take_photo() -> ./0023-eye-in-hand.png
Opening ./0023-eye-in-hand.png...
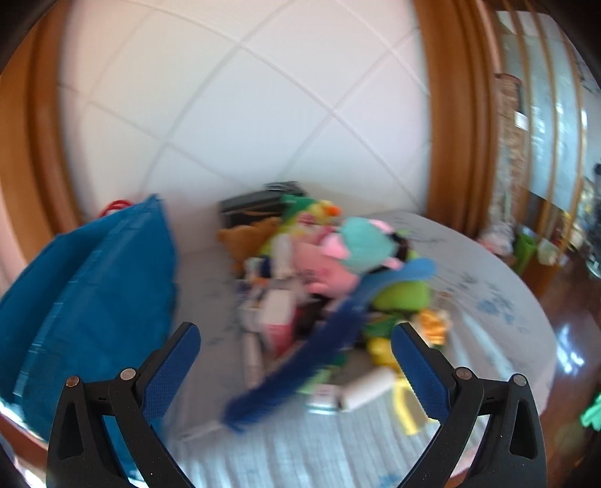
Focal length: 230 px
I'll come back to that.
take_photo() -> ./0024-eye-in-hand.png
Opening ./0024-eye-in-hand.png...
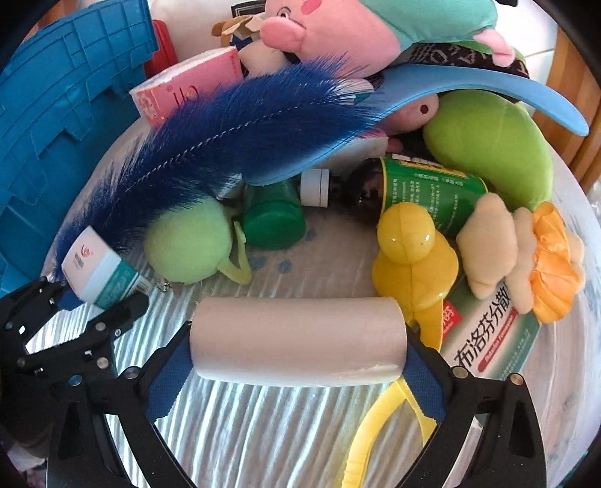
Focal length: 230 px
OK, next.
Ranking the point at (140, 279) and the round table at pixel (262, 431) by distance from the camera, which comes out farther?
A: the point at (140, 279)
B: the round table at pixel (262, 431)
A
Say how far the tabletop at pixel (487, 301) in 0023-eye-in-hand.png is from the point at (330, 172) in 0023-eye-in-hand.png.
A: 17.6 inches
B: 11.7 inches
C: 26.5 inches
C
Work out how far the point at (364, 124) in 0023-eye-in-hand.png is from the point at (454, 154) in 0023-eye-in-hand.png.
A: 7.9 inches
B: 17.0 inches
B
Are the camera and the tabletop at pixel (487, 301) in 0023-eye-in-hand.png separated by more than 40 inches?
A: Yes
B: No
B
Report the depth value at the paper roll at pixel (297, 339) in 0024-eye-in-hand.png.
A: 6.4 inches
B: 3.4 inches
B
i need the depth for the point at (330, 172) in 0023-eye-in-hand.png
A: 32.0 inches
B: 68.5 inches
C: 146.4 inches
A
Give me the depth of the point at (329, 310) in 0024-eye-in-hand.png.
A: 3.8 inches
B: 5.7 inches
A
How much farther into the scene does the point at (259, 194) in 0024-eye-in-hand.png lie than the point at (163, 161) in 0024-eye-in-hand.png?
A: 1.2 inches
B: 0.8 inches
A
